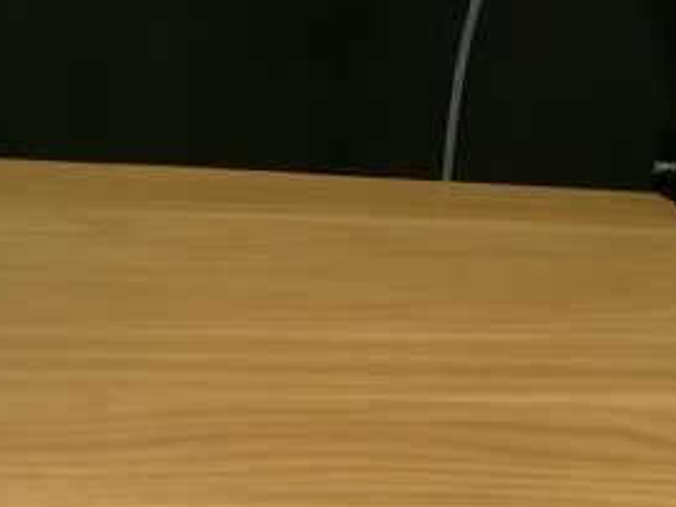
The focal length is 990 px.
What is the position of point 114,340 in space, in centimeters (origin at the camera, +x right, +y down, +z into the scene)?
(-9.6, 3.8, 42.4)

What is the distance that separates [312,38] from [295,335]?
0.934 ft

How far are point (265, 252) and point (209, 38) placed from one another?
20.7 cm

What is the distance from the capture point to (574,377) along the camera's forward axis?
0.423m

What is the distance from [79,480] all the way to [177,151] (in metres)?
0.382

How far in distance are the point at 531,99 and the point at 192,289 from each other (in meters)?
0.328

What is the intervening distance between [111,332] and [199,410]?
72mm

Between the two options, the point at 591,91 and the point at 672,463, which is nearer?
the point at 672,463

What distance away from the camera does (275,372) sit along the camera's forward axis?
16.14 inches

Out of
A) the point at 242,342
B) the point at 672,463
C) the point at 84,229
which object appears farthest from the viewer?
the point at 84,229

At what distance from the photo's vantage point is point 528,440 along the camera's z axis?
37.9 cm

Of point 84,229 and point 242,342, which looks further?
point 84,229

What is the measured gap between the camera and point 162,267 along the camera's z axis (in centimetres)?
49.0

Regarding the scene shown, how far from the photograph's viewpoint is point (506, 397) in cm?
40.4

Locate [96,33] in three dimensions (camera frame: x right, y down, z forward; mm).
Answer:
(-156, -142, 654)

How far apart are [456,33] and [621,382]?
0.318m

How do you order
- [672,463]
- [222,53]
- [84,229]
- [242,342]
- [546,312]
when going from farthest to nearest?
[222,53]
[84,229]
[546,312]
[242,342]
[672,463]

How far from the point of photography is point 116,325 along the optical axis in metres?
0.435

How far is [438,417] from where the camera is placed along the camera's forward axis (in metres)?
0.389

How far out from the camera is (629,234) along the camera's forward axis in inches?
22.42

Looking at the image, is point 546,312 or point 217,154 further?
point 217,154

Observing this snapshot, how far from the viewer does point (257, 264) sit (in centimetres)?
50.0

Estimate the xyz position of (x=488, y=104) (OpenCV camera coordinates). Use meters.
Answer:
(0.105, -0.103, 0.695)
